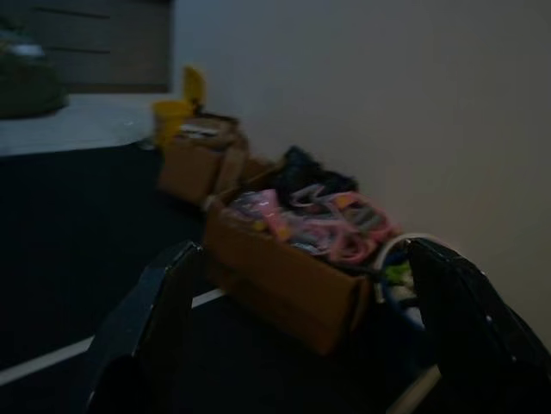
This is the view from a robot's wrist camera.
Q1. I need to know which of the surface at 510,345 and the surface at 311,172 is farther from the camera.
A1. the surface at 311,172

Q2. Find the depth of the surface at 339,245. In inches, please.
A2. 37.2in

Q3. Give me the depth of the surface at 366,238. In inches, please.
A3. 38.8in

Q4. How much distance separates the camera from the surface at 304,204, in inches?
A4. 42.1in

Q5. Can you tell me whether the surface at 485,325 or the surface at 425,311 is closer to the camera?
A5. the surface at 485,325

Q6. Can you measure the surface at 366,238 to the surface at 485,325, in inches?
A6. 36.9in

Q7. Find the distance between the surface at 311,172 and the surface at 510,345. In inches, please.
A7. 44.0in

